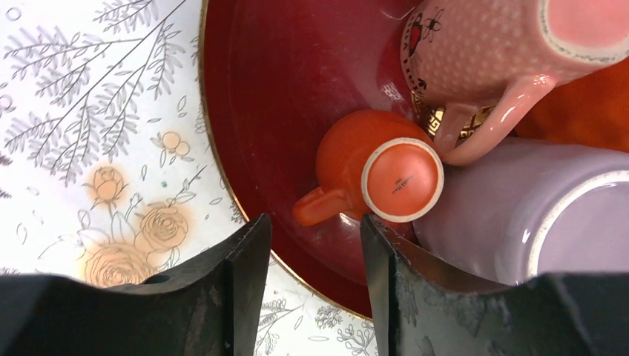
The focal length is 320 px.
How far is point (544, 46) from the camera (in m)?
0.108
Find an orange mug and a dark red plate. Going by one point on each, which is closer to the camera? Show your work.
Orange mug: at (378, 162), depth ≈ 13.6 cm
Dark red plate: at (300, 57), depth ≈ 18.0 cm
Compare the depths: 13.6 < 18.0
Answer: orange mug
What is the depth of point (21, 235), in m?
0.181
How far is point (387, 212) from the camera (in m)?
0.140
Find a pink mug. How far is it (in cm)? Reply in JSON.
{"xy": [492, 51], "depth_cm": 12.3}
